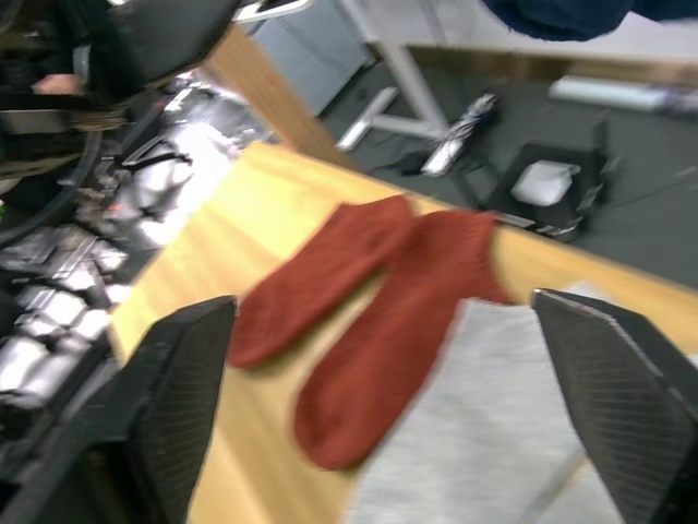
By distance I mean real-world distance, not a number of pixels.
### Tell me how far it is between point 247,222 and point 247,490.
approx 27.2 cm

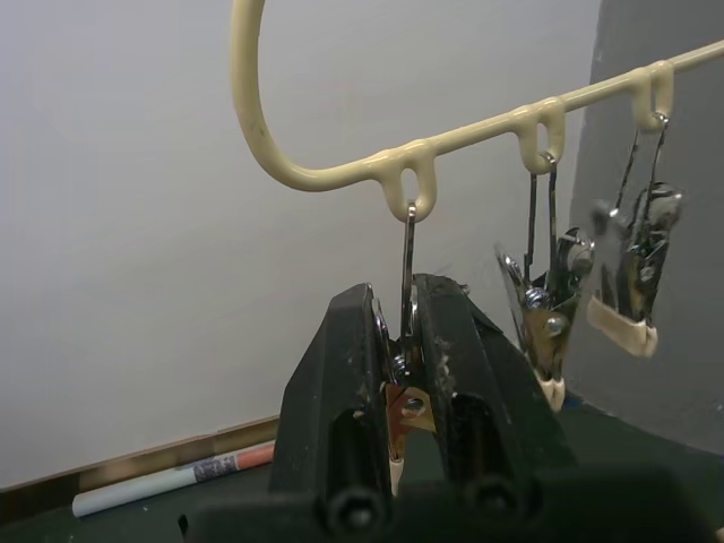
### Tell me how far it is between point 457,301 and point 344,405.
approx 3.3 cm

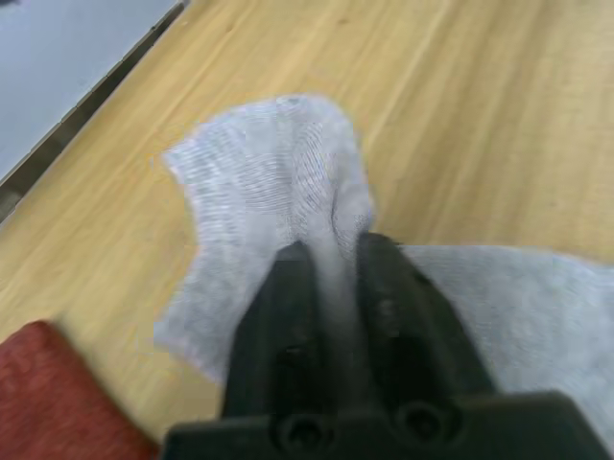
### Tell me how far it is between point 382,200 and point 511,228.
approx 4.1 cm

